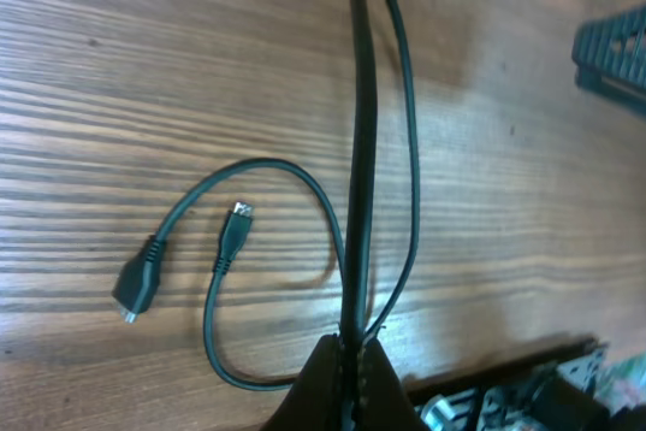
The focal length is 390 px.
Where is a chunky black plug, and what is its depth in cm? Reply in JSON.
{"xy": [136, 288], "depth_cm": 21.6}
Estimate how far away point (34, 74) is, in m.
0.176
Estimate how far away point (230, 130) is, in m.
0.224
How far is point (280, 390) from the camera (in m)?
0.292
